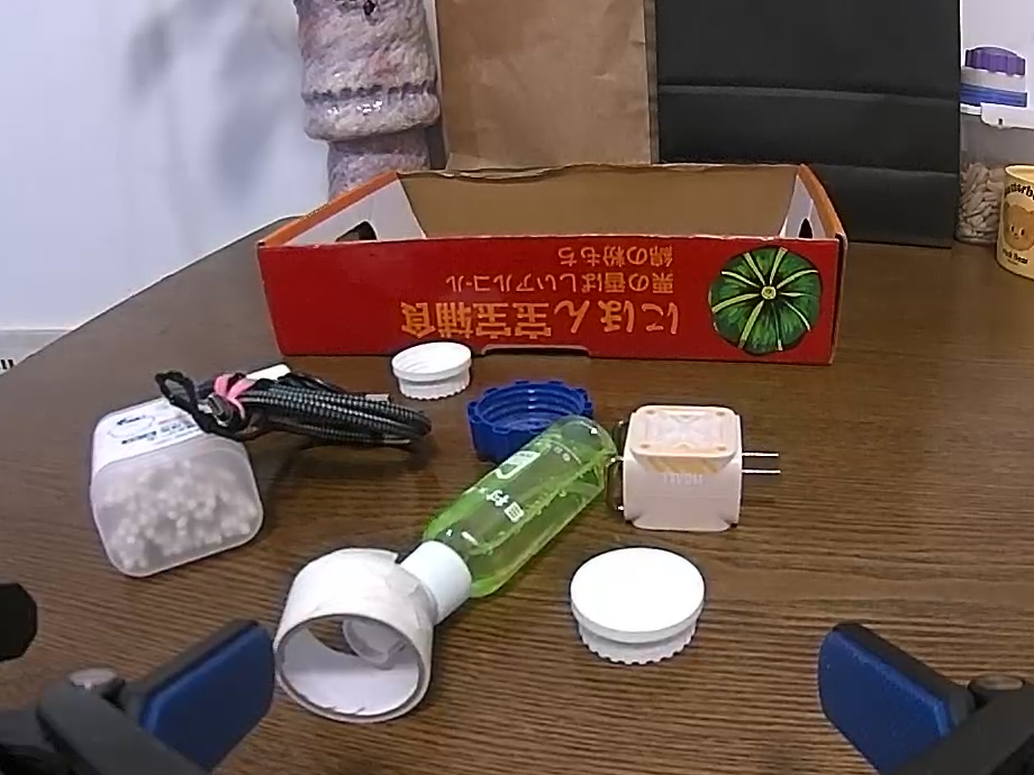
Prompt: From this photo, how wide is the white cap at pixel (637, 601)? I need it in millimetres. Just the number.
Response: 38

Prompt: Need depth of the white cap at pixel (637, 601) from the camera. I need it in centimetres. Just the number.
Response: 24.4

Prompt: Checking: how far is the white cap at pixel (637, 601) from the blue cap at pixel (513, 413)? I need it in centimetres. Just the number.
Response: 13.8

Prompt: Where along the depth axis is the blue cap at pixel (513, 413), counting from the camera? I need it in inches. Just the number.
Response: 14.2

